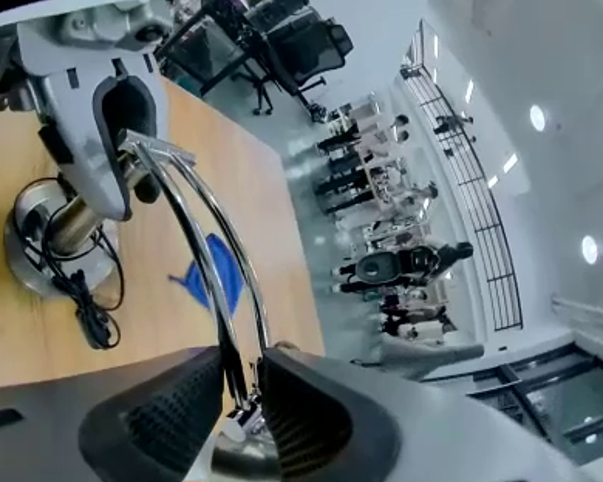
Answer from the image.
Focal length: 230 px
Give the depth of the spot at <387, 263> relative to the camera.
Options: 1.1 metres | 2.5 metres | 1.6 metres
2.5 metres

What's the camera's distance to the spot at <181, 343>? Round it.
0.3 metres

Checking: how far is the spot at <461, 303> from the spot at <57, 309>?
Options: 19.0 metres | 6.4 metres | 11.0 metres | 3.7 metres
6.4 metres

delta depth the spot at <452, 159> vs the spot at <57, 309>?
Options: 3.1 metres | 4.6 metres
4.6 metres

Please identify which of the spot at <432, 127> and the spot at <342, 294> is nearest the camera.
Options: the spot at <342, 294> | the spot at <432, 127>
the spot at <342, 294>

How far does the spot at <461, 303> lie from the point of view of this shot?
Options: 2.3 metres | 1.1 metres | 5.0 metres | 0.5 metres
5.0 metres

